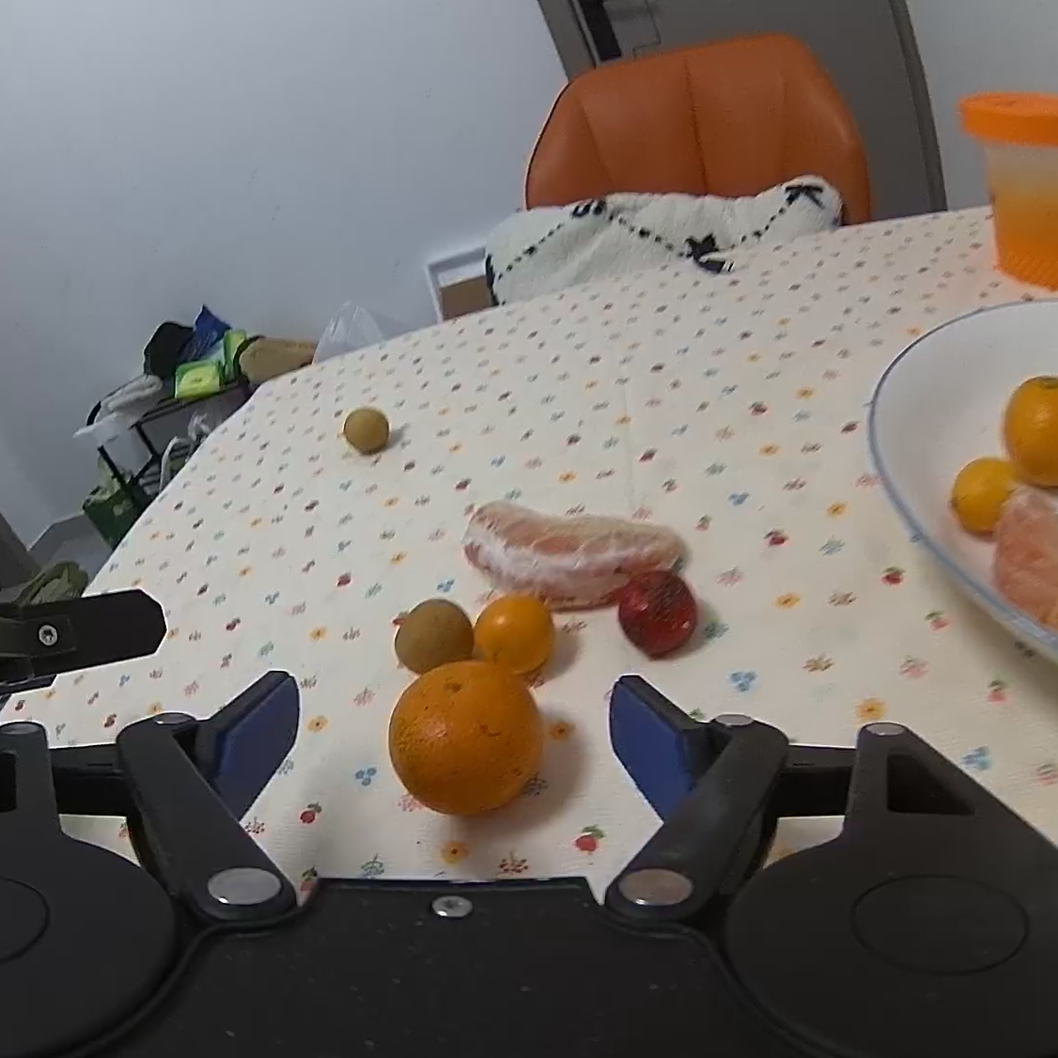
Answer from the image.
Question: If the peeled pink citrus segment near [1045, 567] drifted to the left in the image and the orange fruit near [466, 724] didn't move, would the two get closer horizontally?
Answer: Yes

Question: If columns are counted from the image's left edge, is the orange fruit near [466, 724]'s column number minus the peeled pink citrus segment's positive or negative?
Answer: Negative

Question: Mirror this picture across its horizontal midline: is the white bowl near [936, 406] now left or right of centre?
Answer: Right

Question: Which side border of the image, left or right, has less space between it and the white bowl near [936, 406]?
Answer: Right

